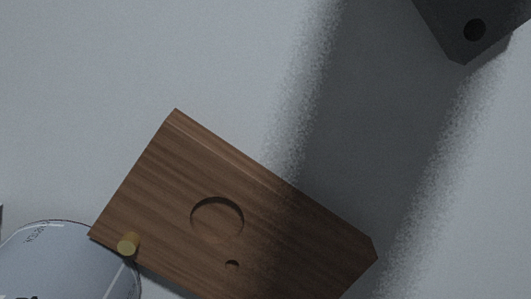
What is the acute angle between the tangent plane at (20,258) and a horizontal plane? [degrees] 90
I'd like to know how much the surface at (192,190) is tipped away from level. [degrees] 0
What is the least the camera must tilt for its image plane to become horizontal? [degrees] 22
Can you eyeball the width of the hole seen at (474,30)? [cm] 1
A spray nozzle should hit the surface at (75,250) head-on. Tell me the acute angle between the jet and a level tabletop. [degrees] 0
